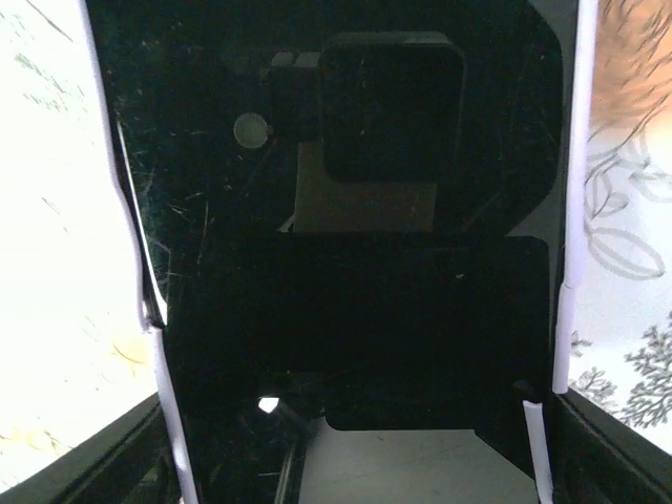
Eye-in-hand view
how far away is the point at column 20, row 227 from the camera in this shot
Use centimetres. 10.4
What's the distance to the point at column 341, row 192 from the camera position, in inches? 2.9
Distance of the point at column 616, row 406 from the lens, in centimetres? 11.1
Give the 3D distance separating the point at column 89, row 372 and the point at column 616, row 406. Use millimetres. 135
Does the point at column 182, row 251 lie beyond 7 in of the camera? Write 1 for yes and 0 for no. 0
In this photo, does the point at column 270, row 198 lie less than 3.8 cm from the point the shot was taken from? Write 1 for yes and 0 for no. 0
